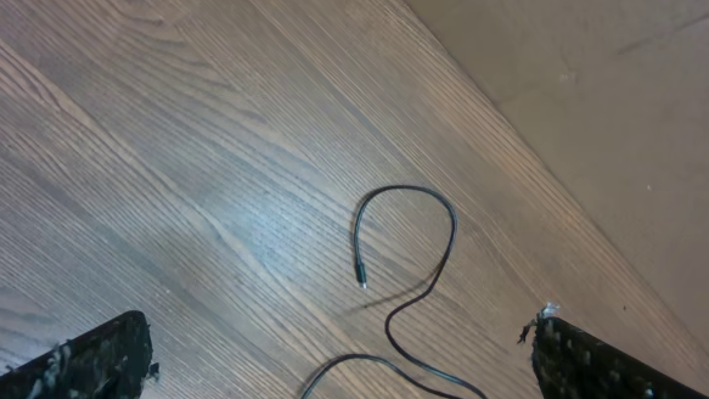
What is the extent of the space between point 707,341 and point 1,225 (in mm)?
1017

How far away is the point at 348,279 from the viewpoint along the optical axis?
1.545 feet

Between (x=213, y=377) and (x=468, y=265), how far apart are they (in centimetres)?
34.2

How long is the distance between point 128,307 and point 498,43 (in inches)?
20.16

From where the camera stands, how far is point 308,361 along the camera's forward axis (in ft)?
1.467

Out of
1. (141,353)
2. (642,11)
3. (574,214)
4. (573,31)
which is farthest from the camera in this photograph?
(574,214)

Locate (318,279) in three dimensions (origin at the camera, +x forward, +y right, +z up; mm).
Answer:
(457, -42, -92)

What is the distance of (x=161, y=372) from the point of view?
1.281 ft

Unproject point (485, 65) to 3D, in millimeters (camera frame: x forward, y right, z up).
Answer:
(529, 175, 180)

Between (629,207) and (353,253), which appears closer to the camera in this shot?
(353,253)

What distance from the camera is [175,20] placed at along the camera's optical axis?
0.415 m

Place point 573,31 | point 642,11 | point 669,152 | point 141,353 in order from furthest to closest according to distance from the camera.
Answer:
point 669,152
point 573,31
point 642,11
point 141,353

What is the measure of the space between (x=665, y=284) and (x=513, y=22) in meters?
0.504

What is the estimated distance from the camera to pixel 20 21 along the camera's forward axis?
1.190ft

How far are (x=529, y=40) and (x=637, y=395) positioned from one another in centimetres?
48.0

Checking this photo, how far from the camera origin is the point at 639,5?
1.201ft

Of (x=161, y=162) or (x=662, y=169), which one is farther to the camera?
(x=662, y=169)

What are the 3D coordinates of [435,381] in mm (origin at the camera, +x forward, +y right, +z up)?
(508, 104, -233)

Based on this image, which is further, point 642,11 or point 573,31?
point 573,31

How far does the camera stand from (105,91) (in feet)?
1.266

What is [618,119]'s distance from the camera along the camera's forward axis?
46.9cm

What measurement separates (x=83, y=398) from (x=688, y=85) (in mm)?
522

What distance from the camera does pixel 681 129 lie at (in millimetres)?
432
